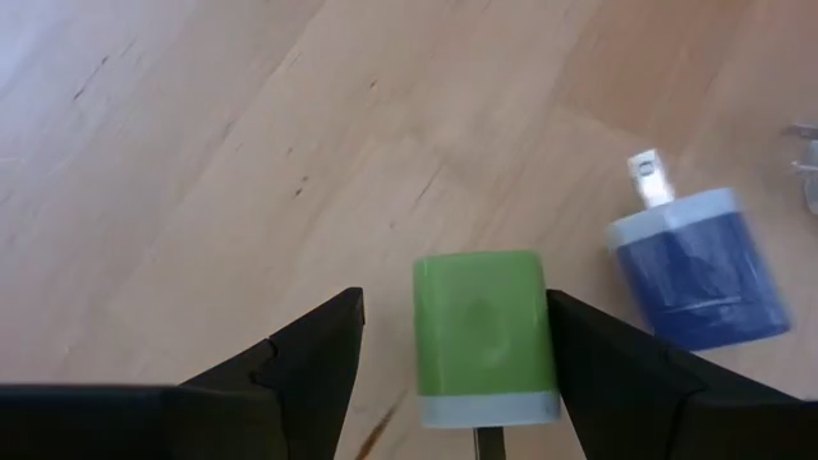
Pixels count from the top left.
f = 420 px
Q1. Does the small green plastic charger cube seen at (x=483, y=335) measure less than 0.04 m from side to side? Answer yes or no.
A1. yes

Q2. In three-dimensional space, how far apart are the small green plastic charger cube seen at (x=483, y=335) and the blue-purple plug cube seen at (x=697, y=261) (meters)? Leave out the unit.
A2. 0.054

